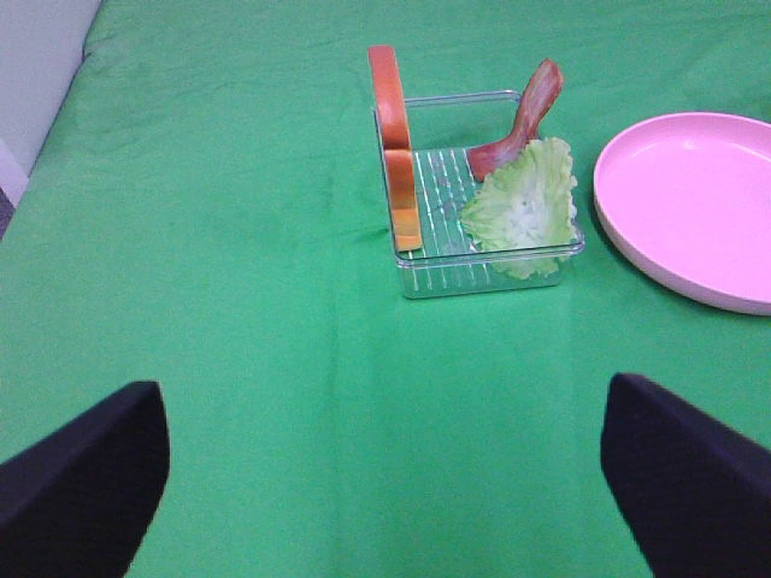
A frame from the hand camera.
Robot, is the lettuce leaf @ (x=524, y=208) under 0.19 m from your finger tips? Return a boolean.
False
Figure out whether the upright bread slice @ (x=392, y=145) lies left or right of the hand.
For the upright bread slice @ (x=392, y=145), it's right.
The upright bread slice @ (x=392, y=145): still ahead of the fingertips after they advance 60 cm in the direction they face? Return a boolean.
False
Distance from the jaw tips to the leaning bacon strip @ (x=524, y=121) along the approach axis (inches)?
16.1 in more.
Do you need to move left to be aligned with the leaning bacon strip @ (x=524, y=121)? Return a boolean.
False
